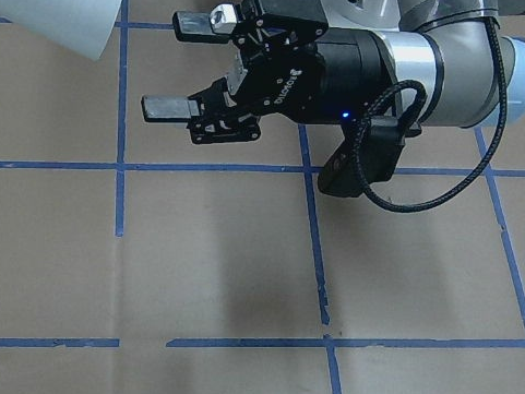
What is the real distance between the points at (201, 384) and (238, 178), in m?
0.276
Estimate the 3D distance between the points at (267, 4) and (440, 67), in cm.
16.7
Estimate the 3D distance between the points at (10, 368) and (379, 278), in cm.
43.9
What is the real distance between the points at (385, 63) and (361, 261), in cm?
37.9
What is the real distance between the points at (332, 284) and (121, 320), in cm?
25.2
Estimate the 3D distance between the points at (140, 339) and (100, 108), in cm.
32.9
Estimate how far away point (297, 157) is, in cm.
98.9
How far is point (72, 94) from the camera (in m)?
1.024
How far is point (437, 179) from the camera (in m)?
0.984
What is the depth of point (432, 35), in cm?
61.1
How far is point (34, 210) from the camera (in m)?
0.935
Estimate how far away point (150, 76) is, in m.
1.042
